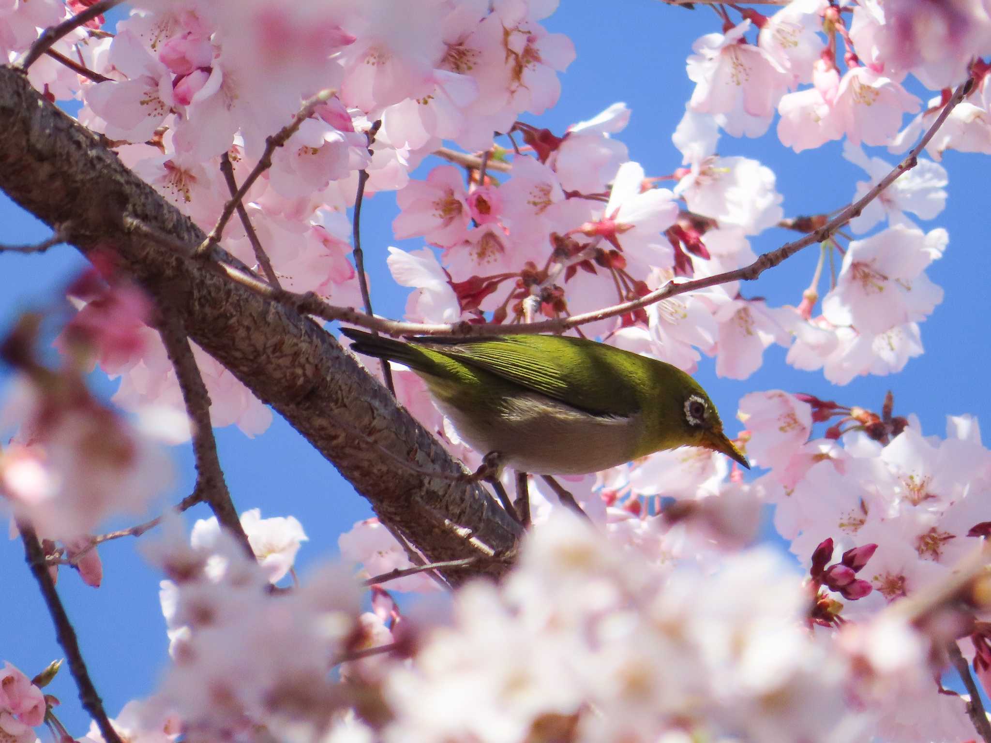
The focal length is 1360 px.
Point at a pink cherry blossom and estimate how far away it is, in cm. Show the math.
Position in the image: (886, 280)
Opposite edges: (833, 323), (945, 233)
Size in the image = sqrt((945 - 833)^2 + (323 - 233)^2) = 144 px
True size: about 3.9 cm
Depth = focal length * true size / size in the image = 1360 * 3.9 / 144 = 36.8 cm
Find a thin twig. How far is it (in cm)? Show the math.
Position in the image: (361, 254)
Opposite edges: (373, 125), (393, 394)
Size in the image = sqrt((393 - 373)^2 + (394 - 125)^2) = 270 px
True size: about 6.2 cm
Depth = focal length * true size / size in the image = 1360 * 6.2 / 270 = 31.2 cm
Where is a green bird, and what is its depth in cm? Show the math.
Position in the image: (558, 399)
Opposite edges: (353, 349), (745, 459)
Size in the image = sqrt((745 - 353)^2 + (459 - 349)^2) = 407 px
True size: about 10.6 cm
Depth = focal length * true size / size in the image = 1360 * 10.6 / 407 = 35.4 cm
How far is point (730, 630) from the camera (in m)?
0.177
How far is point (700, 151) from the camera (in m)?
0.362
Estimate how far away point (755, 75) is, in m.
0.354
